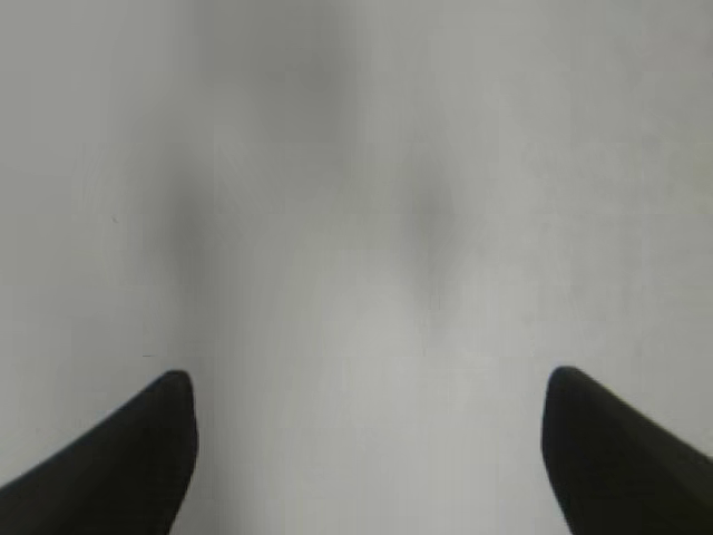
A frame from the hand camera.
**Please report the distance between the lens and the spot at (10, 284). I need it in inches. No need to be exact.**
10 inches

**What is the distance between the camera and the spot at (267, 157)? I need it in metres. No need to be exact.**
0.26 metres

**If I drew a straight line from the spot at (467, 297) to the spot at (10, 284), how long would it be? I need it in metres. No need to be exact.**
0.22 metres

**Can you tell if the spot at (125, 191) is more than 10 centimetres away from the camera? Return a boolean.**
true

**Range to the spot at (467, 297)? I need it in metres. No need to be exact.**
0.26 metres

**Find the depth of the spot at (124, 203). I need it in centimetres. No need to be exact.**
26 centimetres

